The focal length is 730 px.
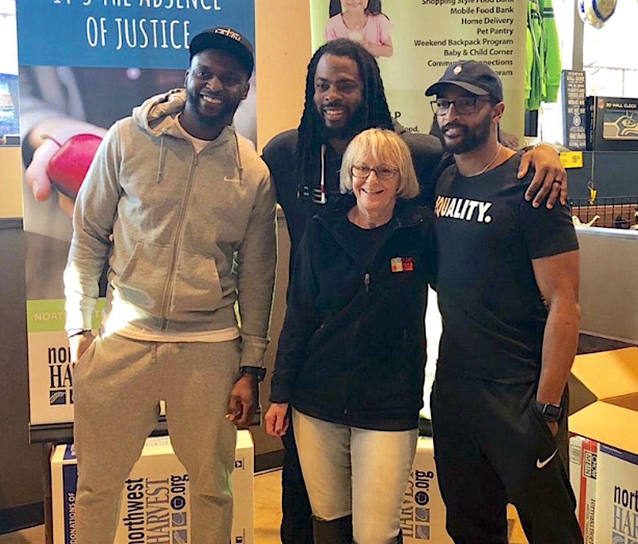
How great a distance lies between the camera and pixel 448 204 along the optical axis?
1697mm

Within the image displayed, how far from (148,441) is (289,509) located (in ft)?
2.17

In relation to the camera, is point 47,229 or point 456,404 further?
point 47,229

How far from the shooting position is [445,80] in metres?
1.65

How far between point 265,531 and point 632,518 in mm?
1304

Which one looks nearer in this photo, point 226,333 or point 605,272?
point 226,333

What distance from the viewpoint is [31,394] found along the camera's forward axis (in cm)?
231

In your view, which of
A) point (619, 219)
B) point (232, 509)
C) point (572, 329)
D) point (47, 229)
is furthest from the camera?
point (619, 219)

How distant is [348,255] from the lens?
168 centimetres

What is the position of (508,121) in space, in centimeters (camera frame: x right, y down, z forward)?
(61, -48, 234)

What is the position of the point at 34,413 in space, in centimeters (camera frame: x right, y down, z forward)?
(-91, 45, 233)

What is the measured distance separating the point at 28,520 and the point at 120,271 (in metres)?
1.61

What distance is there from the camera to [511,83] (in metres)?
2.34

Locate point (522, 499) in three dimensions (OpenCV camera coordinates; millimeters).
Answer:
(458, 511, 1635)

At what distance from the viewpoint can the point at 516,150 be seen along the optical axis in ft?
5.64

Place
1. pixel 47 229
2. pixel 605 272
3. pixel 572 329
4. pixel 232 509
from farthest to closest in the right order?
pixel 605 272 → pixel 47 229 → pixel 232 509 → pixel 572 329

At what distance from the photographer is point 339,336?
66.6 inches

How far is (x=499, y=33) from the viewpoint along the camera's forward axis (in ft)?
7.64

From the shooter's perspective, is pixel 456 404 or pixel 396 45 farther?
pixel 396 45

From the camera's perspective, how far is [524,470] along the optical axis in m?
1.61

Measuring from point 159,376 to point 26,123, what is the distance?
0.96m

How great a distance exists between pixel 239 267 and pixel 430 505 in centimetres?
116

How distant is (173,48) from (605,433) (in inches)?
69.1
